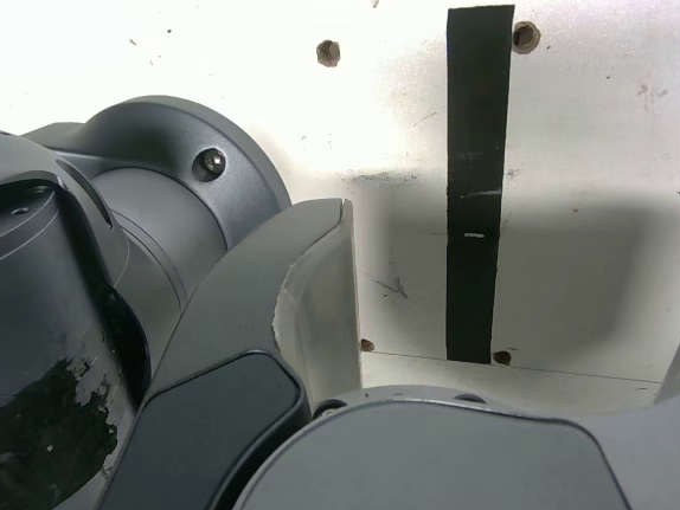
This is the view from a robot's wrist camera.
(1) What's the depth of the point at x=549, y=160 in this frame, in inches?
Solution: About 6.3 inches.
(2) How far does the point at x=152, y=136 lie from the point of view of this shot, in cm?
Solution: Roughly 17.5 centimetres.
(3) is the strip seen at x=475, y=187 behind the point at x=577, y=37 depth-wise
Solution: yes
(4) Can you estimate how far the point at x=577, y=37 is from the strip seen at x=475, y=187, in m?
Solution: Roughly 0.058 metres in a straight line.
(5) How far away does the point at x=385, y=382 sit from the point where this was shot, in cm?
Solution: Roughly 23.9 centimetres from the viewpoint.
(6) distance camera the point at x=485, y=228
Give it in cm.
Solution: 17.9 centimetres or so.
